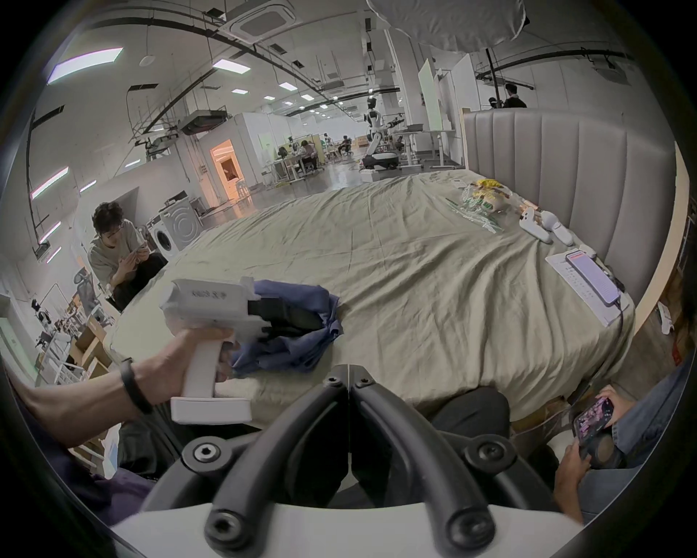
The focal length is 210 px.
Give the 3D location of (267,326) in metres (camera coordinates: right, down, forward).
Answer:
(-0.110, 0.063, 0.261)

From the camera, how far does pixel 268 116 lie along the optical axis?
5.639 metres

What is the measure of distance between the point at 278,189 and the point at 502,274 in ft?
19.317

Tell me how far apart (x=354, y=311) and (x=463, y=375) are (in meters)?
0.205

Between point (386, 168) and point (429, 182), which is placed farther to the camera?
point (386, 168)

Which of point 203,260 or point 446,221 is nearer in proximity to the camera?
point 446,221

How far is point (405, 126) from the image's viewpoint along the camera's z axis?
3.382 m

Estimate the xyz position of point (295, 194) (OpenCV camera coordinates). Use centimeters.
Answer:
(-107.4, -169.4, 383.9)

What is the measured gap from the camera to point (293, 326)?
0.284m

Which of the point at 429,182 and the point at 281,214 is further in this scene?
the point at 281,214

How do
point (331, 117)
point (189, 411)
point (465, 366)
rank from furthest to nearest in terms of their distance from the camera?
point (331, 117)
point (465, 366)
point (189, 411)

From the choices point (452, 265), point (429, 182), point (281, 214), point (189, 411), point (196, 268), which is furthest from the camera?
point (281, 214)

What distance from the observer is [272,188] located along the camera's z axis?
5.617 metres

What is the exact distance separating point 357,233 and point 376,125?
3.838 metres

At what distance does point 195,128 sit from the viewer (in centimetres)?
424.5

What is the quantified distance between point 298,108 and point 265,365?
8406 mm

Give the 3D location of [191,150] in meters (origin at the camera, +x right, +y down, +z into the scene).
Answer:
(-5.797, -4.766, 5.147)

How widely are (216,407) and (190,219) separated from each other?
3224mm

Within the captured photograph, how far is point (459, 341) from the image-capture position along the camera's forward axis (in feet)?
0.855

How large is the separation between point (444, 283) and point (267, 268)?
0.461 m

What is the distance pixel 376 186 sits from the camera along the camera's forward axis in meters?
0.989

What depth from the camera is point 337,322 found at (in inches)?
13.50

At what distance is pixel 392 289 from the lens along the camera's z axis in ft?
1.238
